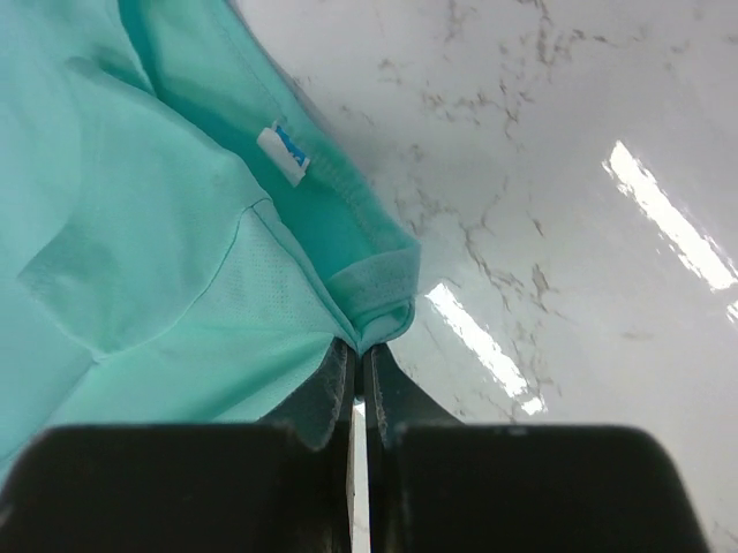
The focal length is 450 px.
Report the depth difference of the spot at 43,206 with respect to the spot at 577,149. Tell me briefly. 11.4cm farther.
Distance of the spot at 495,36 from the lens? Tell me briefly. Roughly 15.4cm from the viewpoint.
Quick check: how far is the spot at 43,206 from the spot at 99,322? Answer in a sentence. I get 7.9cm.
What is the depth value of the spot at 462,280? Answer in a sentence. The depth is 18.8cm.
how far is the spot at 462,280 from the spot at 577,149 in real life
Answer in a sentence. I get 6.5cm.
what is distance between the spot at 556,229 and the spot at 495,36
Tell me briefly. Close to 7.2cm.
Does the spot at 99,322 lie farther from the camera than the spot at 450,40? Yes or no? yes
